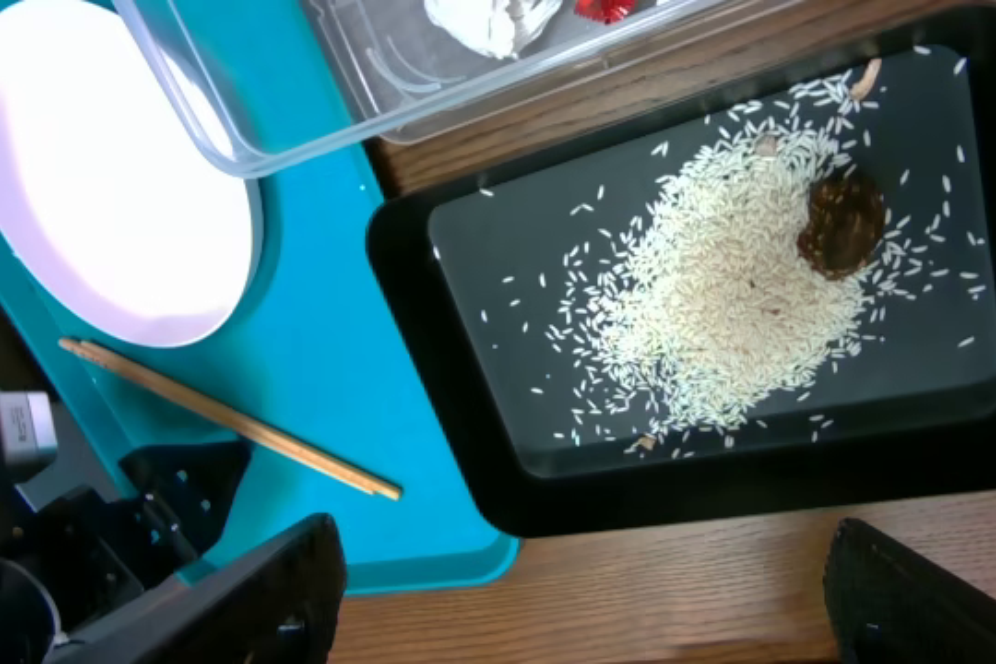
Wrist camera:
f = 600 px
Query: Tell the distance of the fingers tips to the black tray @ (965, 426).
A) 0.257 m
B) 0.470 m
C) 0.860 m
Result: A
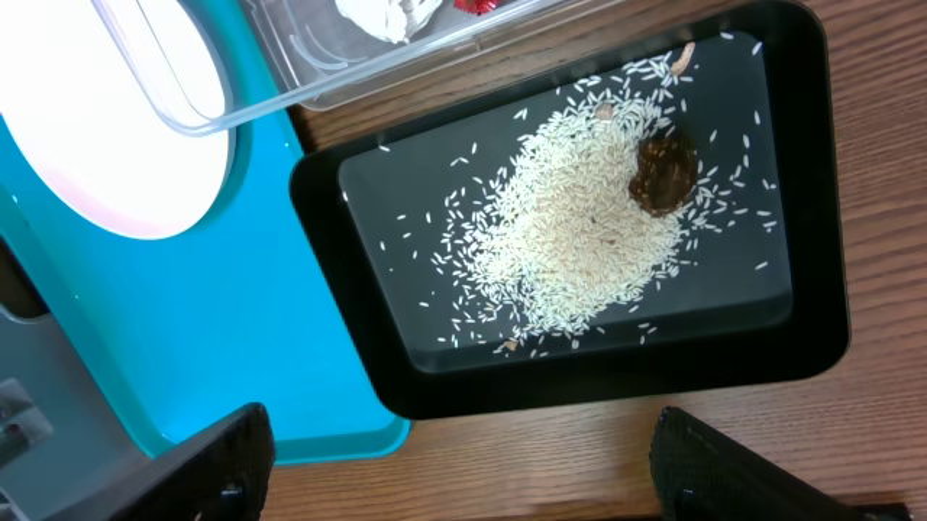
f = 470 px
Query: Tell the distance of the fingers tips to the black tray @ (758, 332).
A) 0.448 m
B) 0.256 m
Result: B
